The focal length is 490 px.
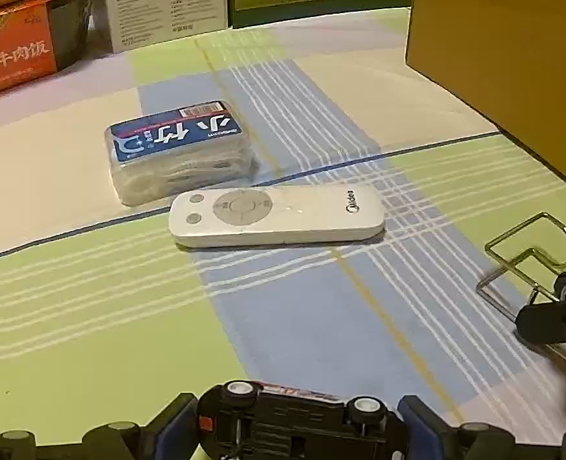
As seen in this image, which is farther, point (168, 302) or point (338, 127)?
point (338, 127)

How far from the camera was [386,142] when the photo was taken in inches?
13.06

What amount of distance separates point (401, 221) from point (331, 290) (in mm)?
68

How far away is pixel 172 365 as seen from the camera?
197mm

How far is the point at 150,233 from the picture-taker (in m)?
0.260

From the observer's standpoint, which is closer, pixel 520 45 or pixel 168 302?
pixel 168 302

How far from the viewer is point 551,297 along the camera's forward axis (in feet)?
0.733

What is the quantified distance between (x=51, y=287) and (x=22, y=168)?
12.9cm

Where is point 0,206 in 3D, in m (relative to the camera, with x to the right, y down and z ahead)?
(-0.185, -0.020, 0.280)

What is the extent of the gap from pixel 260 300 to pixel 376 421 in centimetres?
10.9

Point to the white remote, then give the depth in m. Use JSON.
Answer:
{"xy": [275, 217], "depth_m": 0.254}

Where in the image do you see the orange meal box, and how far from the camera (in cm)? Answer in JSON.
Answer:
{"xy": [5, 59], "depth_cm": 38.6}

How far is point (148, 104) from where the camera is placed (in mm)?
374

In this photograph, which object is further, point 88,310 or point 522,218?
point 522,218

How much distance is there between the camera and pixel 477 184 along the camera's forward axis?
0.987ft

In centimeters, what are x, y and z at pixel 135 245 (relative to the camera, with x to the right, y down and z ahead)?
(-7.9, 0.7, 25.3)

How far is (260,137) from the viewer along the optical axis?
0.333 m

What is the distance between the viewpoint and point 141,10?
44.5 centimetres

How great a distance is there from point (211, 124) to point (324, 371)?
0.164 metres
